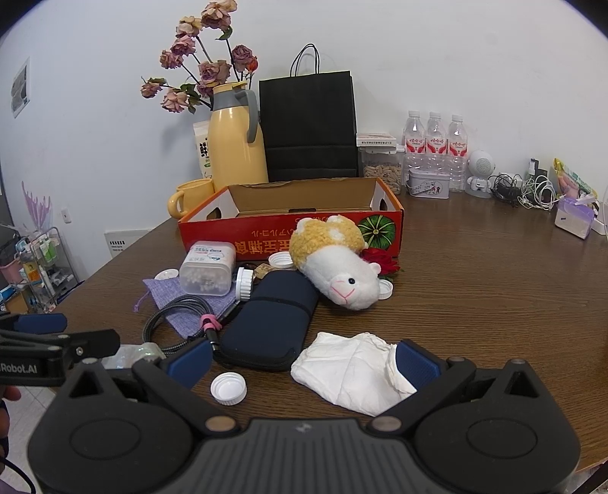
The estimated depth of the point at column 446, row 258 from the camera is 38.3 cm.
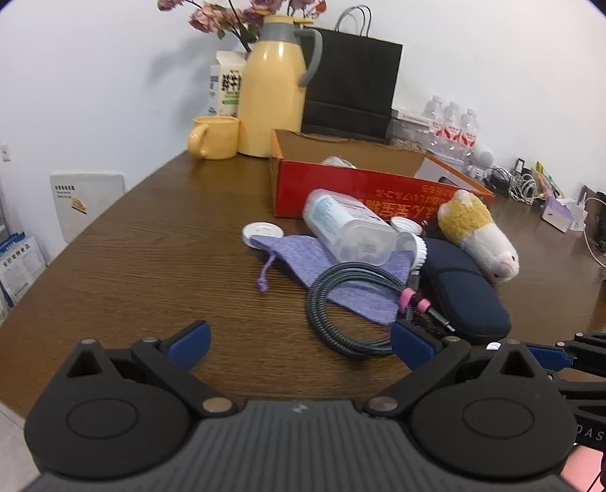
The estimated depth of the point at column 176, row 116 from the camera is 72.7 cm.
